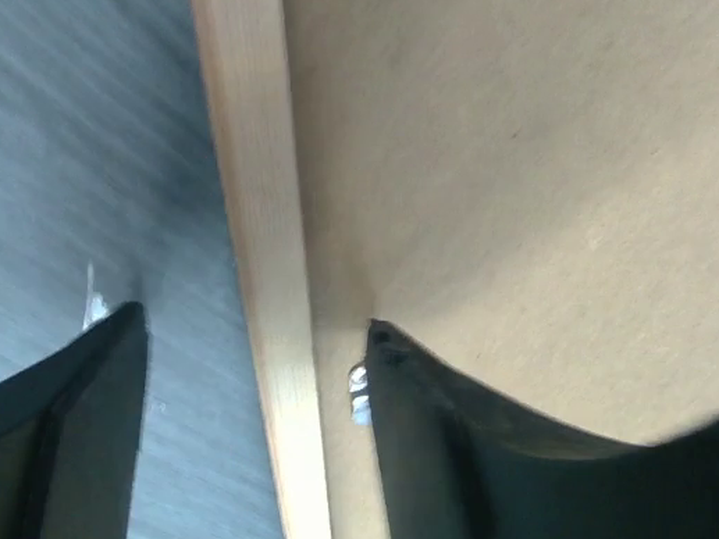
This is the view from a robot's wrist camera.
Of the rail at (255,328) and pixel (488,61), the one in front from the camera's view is pixel (488,61).
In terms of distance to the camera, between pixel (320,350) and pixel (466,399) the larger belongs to pixel (320,350).
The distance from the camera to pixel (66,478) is 8.1 centimeters.
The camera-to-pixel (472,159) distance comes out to 14.6 centimeters.
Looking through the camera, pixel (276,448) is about 18.4 centimeters away.
